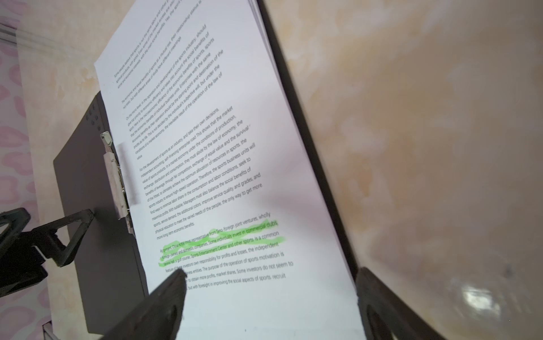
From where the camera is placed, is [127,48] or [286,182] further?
[127,48]

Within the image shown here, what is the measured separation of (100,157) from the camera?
26.7 centimetres

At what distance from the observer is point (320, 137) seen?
116 millimetres

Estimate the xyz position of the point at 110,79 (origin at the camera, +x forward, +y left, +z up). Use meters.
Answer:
(0.237, 0.200, 0.107)

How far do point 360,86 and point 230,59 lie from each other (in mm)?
95

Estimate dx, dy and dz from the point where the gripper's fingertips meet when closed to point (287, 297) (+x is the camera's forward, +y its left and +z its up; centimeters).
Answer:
(3.9, -1.4, -3.3)

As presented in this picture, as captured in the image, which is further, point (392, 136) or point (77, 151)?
point (77, 151)

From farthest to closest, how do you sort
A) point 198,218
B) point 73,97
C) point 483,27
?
1. point 73,97
2. point 198,218
3. point 483,27

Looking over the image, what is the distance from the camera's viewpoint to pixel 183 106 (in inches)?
6.65

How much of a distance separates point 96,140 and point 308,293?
1.084ft

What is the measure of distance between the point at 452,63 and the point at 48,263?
75.0 centimetres

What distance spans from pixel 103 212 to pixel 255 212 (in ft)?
0.87

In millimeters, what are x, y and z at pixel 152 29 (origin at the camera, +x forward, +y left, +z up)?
(191, 118, 132)

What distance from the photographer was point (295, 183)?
12.5 centimetres

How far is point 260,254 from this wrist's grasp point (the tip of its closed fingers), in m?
0.05

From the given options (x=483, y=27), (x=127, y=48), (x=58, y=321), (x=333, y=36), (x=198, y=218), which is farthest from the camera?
(x=58, y=321)

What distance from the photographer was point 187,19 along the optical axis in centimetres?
16.4

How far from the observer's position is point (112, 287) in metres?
0.27

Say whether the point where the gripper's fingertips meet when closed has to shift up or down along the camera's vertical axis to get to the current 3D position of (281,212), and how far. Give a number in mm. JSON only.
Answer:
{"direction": "up", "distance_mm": 23}

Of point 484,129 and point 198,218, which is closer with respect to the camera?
point 484,129

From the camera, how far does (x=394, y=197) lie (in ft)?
0.33

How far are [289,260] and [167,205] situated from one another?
0.437 feet

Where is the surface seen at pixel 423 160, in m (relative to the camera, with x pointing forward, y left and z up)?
(0.092, -0.075, 0.005)

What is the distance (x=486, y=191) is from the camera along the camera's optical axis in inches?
3.24

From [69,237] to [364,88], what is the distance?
0.53 meters

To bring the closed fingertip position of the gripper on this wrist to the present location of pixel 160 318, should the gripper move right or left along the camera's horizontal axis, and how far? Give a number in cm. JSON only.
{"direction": "left", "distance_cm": 4.1}

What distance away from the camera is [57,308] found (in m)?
0.44
